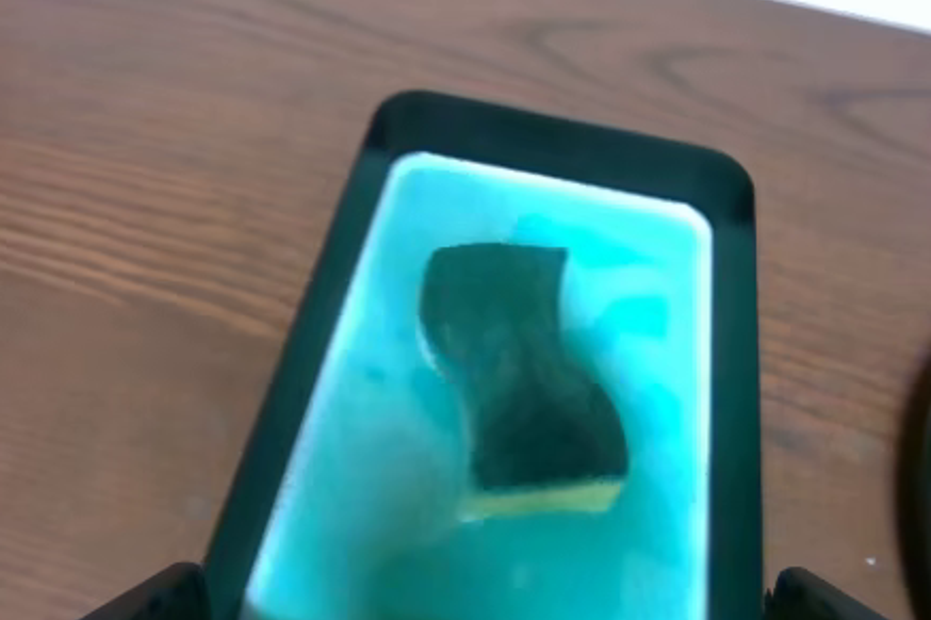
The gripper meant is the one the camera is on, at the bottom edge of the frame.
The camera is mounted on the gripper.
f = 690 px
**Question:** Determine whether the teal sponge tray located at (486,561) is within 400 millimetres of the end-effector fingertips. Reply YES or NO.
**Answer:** YES

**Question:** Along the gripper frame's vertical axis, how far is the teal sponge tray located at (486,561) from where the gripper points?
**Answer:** 115 millimetres down

